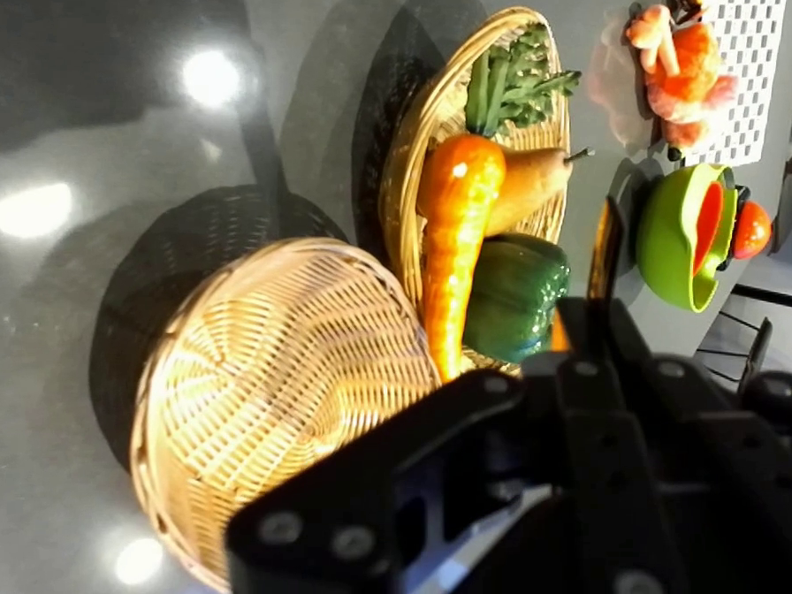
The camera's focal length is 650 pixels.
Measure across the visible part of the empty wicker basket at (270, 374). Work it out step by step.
True size ~ 14.4 cm
Edge pixels: (142, 509), (386, 268)
Size in pixels = sqrt((386 - 142)**2 + (509 - 268)**2) = 343 px
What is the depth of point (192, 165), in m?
0.29
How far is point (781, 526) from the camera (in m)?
0.08
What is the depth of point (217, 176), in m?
0.30
